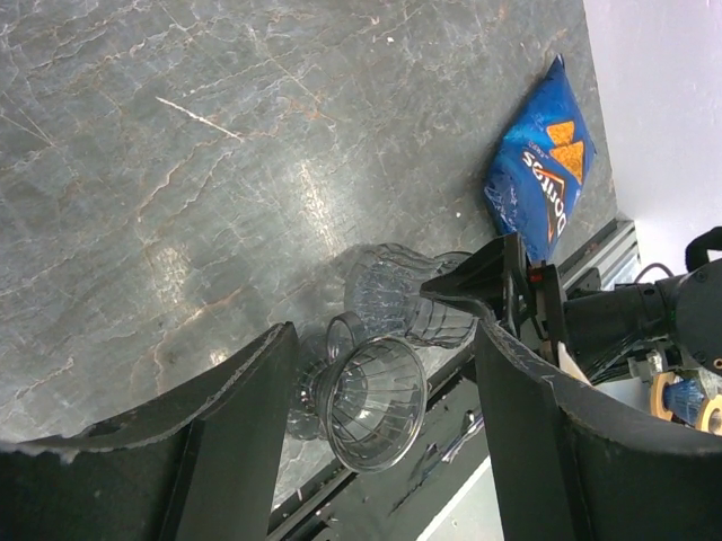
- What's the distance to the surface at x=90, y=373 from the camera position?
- 32.3 cm
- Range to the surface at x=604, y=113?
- 85.7 cm
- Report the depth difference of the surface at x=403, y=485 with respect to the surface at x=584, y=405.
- 42.1 cm
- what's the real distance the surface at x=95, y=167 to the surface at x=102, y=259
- 6.0 cm
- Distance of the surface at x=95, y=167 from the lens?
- 32.5 cm
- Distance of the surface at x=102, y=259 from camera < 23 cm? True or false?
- false
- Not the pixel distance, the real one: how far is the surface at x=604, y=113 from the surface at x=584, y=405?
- 92.7 cm
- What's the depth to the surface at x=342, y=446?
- 37.1 cm
